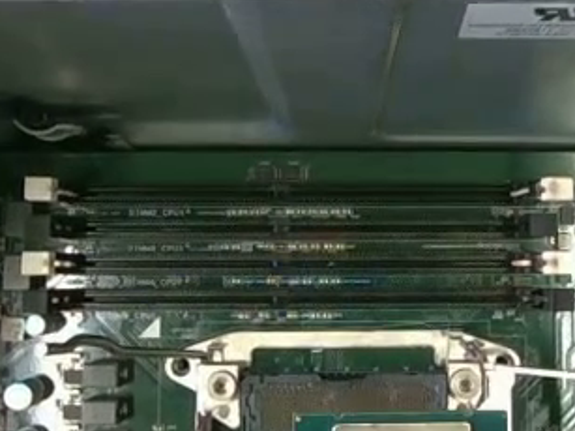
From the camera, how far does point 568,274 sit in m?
0.20

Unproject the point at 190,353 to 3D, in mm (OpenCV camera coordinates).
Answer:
(-27, 39, 216)

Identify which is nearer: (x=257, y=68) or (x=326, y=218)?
(x=257, y=68)

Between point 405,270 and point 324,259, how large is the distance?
2.4 centimetres

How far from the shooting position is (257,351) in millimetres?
218

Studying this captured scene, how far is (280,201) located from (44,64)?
0.09 m

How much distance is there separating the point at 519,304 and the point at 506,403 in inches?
1.13

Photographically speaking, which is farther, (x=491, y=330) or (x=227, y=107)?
(x=491, y=330)

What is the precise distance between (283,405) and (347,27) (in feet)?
0.42

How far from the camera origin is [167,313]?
0.725 ft

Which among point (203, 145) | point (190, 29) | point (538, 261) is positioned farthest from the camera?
point (203, 145)

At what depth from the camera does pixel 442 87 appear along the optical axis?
0.15 m

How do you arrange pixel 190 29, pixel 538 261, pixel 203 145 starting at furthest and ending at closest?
pixel 203 145 → pixel 538 261 → pixel 190 29

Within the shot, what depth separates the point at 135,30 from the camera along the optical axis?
131mm

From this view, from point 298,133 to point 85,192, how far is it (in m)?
0.07

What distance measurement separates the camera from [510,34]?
119 millimetres

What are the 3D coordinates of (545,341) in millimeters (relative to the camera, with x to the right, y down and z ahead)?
(76, 37, 212)

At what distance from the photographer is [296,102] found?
17.0 centimetres

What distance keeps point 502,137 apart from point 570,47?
0.09 meters

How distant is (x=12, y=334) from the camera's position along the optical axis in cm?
22.2

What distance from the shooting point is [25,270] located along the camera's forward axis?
20.7 cm

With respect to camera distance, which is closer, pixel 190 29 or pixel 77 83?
pixel 190 29

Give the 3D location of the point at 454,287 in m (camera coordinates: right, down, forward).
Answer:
(0.049, 0.021, 0.214)
